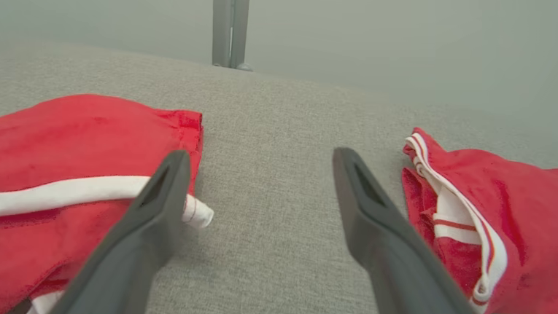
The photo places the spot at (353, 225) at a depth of 3.5 in.
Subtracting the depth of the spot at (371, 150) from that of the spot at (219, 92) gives 2.2 in.
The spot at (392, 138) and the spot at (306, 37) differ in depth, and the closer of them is the spot at (392, 138).
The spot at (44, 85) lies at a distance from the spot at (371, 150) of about 13.1 in.
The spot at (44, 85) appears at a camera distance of 13.9 in.
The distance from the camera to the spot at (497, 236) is 8.6 in.
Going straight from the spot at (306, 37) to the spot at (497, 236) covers 23.2 in.
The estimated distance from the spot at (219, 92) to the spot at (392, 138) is 7.2 in.
